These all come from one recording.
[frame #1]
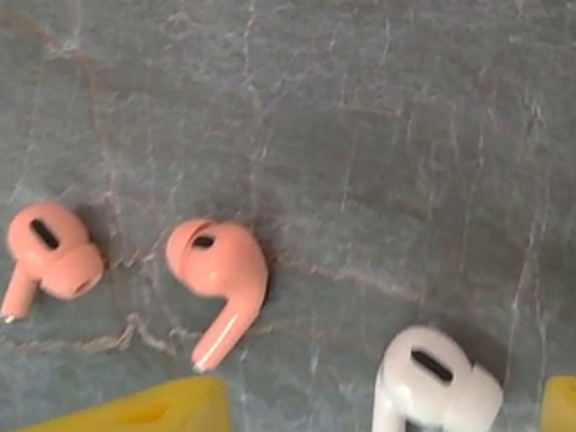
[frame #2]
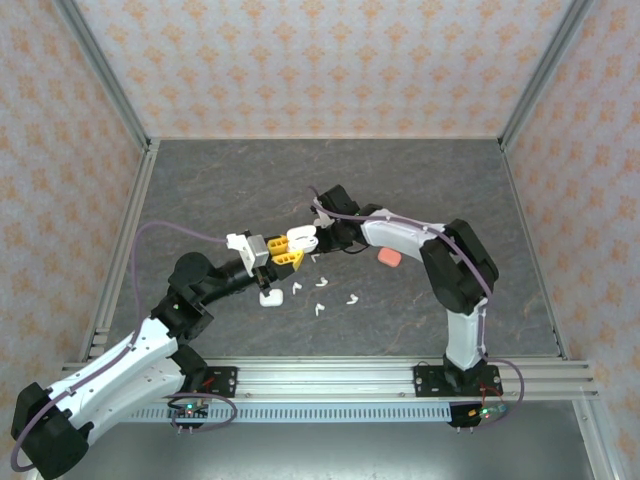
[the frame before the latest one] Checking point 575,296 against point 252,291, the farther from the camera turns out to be point 252,291.
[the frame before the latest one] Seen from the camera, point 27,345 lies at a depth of 18.4 centimetres.
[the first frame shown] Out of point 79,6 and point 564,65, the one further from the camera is point 79,6.
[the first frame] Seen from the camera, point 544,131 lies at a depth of 11.6 centimetres.
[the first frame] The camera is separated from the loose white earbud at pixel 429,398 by 11.9 centimetres.
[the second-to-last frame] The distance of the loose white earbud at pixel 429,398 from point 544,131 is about 5.0 centimetres.
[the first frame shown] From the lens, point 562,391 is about 8.3 centimetres away.
